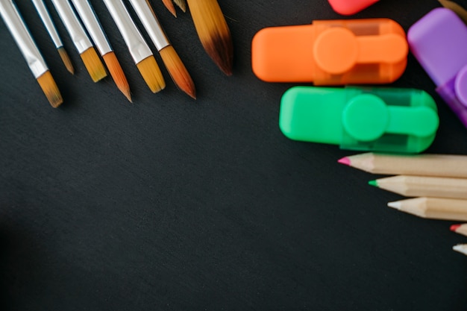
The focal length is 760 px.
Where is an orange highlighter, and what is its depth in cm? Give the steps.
Position in the image: (330, 53)
Endpoints: (251, 56), (408, 50)
Size in pixels = √((408 − 251)² + (56 − 50)²) = 157 px
True size ≈ 5.6 cm
Depth = focal length × true size ÷ size in pixels = 760 × 5.6 ÷ 157 = 27.1 cm
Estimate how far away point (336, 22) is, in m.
0.276
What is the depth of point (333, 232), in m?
0.281
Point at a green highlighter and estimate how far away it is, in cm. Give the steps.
Position in the image: (361, 118)
Endpoints: (280, 112), (439, 124)
Size in pixels = √((439 − 280)² + (124 − 112)²) = 159 px
True size ≈ 5.7 cm
Depth = focal length × true size ÷ size in pixels = 760 × 5.7 ÷ 159 = 27.2 cm
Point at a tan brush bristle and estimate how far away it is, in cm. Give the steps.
Position in the image: (177, 71)
Endpoints: (164, 48), (195, 98)
Size in pixels = √((195 − 164)² + (98 − 48)²) = 59 px
True size ≈ 2.2 cm
Depth = focal length × true size ÷ size in pixels = 760 × 2.2 ÷ 59 = 28.3 cm
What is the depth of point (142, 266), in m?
0.289
